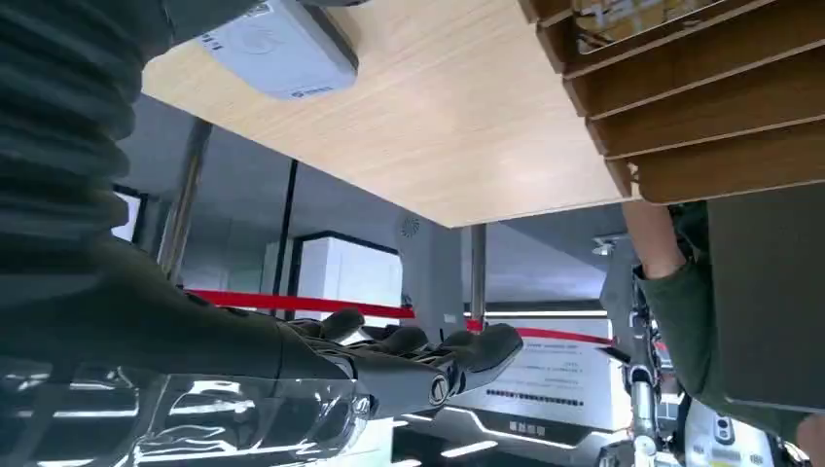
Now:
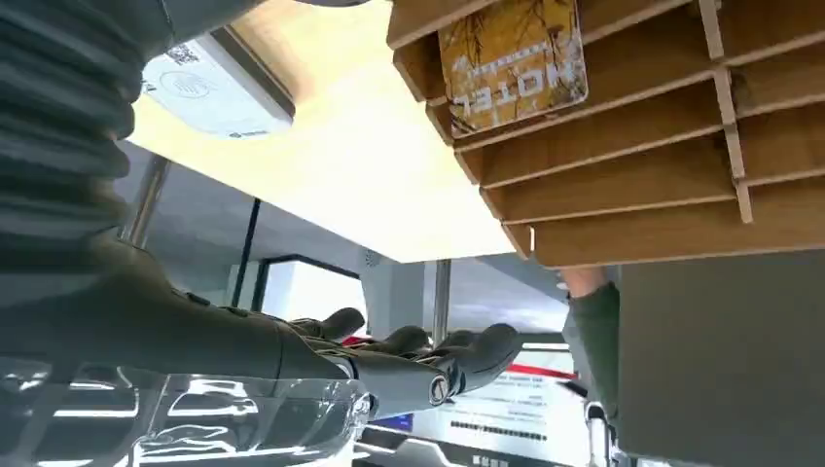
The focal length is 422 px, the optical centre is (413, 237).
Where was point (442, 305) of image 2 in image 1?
[478, 276]
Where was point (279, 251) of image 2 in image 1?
[312, 228]
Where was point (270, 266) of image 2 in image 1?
[304, 243]
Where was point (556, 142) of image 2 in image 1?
[683, 58]
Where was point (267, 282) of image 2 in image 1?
[301, 261]
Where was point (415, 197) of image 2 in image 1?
[472, 154]
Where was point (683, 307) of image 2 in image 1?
[793, 248]
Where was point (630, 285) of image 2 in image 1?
[726, 228]
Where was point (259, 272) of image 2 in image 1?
[293, 251]
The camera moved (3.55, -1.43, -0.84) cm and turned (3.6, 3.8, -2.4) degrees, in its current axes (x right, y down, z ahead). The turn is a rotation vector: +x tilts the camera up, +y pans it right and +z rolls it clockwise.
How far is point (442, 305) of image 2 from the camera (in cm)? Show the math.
Same point in image 1: (478, 276)
Lens distortion: small
With the camera's turn undone = (478, 276) rotated by (-3.6, -3.8, 2.4) degrees = (448, 305)
Disparity in x = 448 - 442 = 6 px, too small to triangulate
Estimated depth: about 214.6 cm
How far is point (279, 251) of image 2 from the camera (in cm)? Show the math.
Same point in image 1: (312, 228)
Lens distortion: small
With the camera's turn undone = (312, 228) rotated by (-3.6, -3.8, 2.4) degrees = (282, 250)
Disparity in x = 282 - 279 = 3 px, too small to triangulate
Estimated depth: about 367.8 cm
